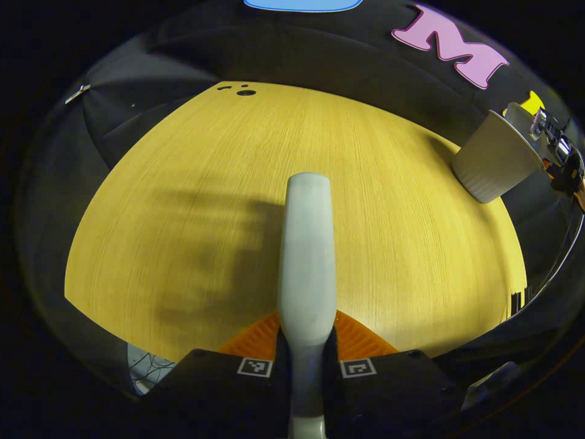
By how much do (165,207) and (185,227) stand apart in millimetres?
50

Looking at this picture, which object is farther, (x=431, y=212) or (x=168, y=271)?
(x=431, y=212)

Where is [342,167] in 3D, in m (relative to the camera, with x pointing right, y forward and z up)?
(0.083, 0.306, 0.099)

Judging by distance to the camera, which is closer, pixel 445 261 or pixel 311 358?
pixel 311 358

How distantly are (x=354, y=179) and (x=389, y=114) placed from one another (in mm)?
445

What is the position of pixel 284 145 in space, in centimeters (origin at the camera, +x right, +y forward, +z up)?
(-1.5, 31.5, 14.5)

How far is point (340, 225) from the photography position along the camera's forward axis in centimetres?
24.5

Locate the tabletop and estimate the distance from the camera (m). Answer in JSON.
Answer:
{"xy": [402, 256], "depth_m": 0.232}

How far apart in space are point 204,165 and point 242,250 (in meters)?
0.165

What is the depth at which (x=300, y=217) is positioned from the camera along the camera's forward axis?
5.21 inches

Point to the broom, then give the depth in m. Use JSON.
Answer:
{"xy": [306, 256], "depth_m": 0.117}

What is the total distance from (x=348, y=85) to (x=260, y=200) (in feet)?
1.793

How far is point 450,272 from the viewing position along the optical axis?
228 millimetres

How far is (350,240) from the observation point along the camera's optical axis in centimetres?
23.5

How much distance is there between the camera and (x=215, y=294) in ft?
0.578

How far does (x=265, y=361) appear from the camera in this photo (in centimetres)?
6.5

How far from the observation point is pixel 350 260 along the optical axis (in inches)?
8.67

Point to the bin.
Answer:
(490, 161)

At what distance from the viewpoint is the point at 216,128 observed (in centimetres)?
32.1

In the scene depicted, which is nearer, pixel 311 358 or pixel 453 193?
pixel 311 358
